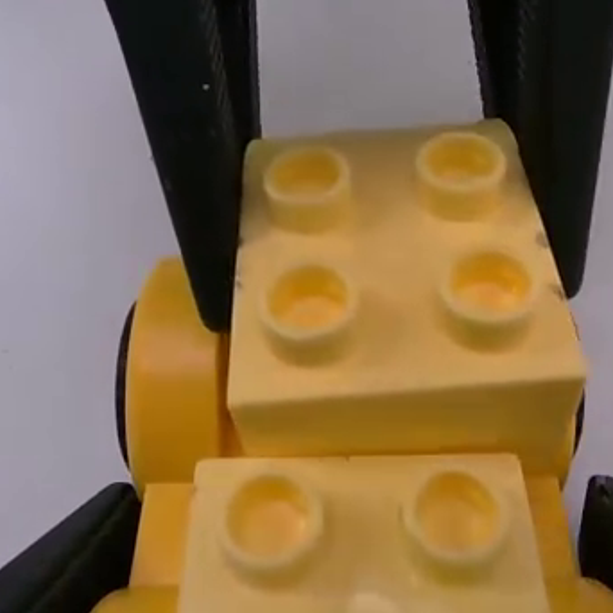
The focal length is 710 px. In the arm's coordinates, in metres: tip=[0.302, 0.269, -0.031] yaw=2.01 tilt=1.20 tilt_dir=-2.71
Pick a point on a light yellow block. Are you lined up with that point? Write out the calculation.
Light yellow block: at (339, 569)
Going straight down, the gripper lands at: (360, 520)
Gap right in the picture ≈ -0.003 m
Gap up in the picture ≈ -0.018 m
Picture right, in the arm's axes = (cos(yaw), sin(yaw)) = (cos(2.01), sin(2.01)) = (-0.425, 0.905)
Picture up, in the arm's axes = (-sin(yaw), cos(yaw)) = (-0.905, -0.425)
Move = gap right · picture right + gap up · picture up = -0.003 · (-0.425, 0.905) + (-0.018) · (-0.905, -0.425) = (0.018, 0.005) m
New position = tip + move = (0.302, 0.269) + (0.018, 0.005) = (0.320, 0.274) m
Distance to move = √(0.018² + 0.005²) = 0.019 m
Lined up (within 0.02 m)? 0.019 < 0.02, so yes
